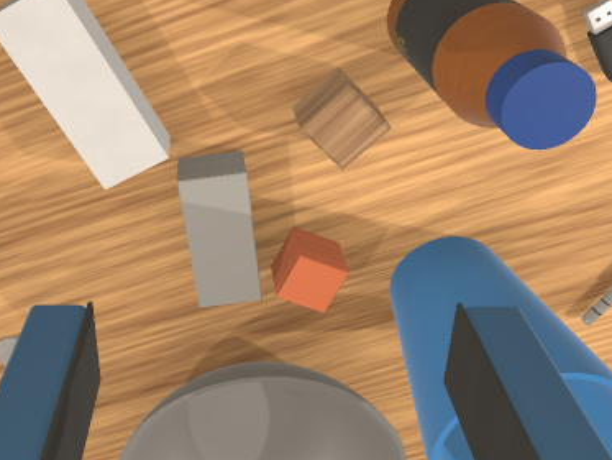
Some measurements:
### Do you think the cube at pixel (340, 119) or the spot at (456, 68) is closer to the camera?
The spot at (456, 68)

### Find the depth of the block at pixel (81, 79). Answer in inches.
10.8 in

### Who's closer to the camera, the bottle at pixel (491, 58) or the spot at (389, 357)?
The bottle at pixel (491, 58)

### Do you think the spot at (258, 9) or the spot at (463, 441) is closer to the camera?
The spot at (258, 9)

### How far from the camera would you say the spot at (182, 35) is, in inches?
11.6 in

